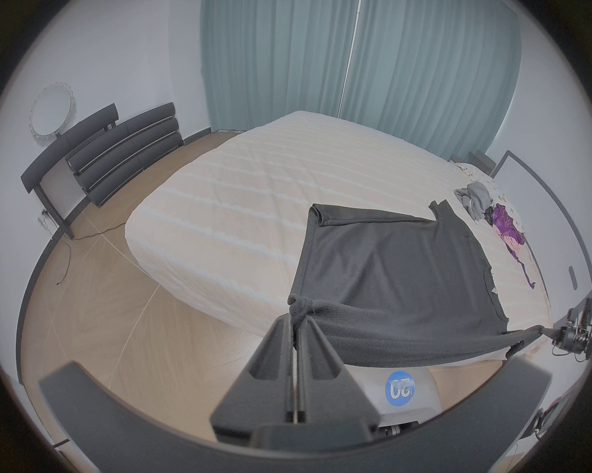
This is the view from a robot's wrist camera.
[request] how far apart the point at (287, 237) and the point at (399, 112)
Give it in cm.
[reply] Straight line: 173.6 cm.
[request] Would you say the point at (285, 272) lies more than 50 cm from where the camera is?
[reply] No.
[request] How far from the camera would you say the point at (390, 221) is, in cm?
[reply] About 35.5 cm from the camera.
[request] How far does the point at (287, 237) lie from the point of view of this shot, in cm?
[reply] About 30.2 cm.
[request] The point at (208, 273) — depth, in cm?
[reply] 25.4 cm or so.
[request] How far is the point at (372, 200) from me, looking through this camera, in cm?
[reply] Depth: 40.8 cm.
